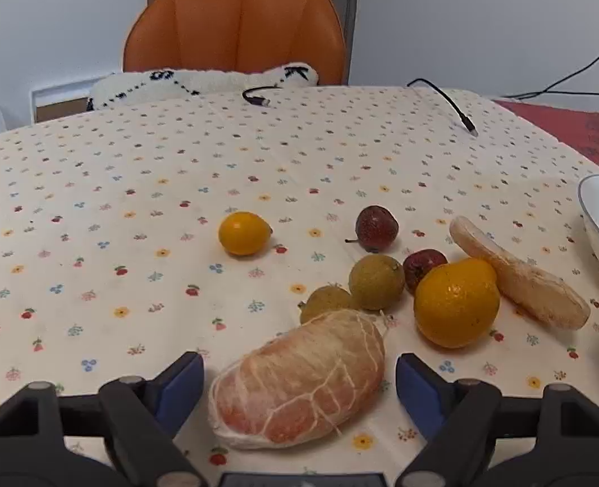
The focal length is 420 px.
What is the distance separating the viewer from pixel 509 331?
0.190 meters

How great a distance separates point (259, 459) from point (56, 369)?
0.313ft

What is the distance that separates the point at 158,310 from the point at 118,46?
5.102 feet

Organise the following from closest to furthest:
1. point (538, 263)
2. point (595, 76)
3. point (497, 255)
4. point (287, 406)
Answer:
1. point (287, 406)
2. point (497, 255)
3. point (538, 263)
4. point (595, 76)

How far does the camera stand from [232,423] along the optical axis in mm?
123

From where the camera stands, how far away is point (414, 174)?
0.322 m

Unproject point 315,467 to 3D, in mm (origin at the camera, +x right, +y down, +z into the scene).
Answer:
(6, 78, 131)

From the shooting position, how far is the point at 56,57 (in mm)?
1277

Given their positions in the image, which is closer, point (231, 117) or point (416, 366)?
point (416, 366)

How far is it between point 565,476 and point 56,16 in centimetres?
172.6

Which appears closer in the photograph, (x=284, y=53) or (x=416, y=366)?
(x=416, y=366)

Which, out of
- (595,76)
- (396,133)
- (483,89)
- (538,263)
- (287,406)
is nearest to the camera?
(287,406)

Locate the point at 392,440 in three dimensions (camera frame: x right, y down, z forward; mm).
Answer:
(35, 73, 140)

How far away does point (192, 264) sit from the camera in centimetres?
21.6

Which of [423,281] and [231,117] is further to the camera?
[231,117]

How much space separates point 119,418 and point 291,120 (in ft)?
1.200

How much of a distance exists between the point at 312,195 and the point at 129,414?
0.219 m

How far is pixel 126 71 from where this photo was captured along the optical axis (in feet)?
2.558

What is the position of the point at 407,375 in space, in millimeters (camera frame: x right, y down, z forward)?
(35, 43, 128)

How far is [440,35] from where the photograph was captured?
1221mm

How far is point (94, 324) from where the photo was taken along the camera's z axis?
0.175 m

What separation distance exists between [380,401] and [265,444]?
0.053 m

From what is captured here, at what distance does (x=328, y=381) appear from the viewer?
129 mm
